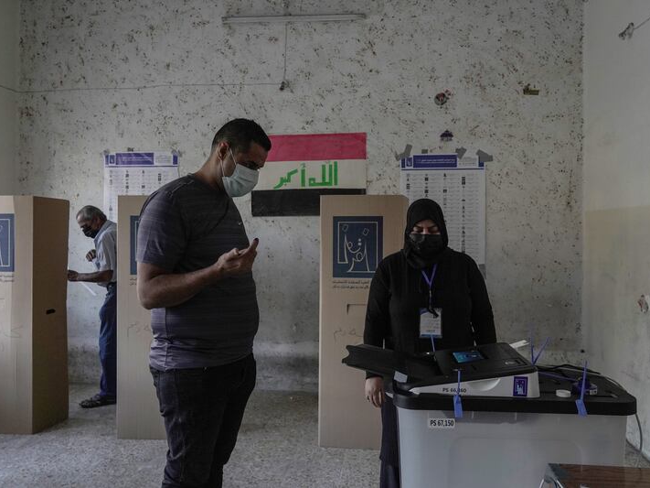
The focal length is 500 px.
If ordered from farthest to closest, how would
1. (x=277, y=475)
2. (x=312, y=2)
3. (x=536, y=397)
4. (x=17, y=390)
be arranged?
(x=312, y=2) → (x=17, y=390) → (x=277, y=475) → (x=536, y=397)

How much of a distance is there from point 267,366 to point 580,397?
266 centimetres

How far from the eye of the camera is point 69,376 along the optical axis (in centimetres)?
371

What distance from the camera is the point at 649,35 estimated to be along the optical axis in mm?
2332

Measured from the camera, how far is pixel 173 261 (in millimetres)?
1272

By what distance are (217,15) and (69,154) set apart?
4.76 ft

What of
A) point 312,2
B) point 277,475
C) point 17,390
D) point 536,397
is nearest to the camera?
point 536,397

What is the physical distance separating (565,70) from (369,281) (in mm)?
1914

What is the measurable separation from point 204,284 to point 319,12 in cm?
270

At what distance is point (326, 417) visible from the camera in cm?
262

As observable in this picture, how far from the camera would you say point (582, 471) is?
99 centimetres

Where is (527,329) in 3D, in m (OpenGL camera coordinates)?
(1.31, -0.55, -3.27)

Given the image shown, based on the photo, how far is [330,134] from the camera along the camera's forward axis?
3.39 meters

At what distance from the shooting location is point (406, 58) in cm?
331

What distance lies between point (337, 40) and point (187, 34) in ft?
3.44

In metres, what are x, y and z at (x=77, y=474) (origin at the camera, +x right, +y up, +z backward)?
(-1.14, -1.06, -2.31)

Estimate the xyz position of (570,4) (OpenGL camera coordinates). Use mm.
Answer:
(1548, 1507, -3158)

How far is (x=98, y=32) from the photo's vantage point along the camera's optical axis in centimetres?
356

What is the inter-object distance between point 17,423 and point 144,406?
0.72 metres

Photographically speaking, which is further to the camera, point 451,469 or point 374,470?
point 374,470

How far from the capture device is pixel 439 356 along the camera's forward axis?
4.22ft

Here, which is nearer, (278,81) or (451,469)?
(451,469)

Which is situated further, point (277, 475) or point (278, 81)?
point (278, 81)
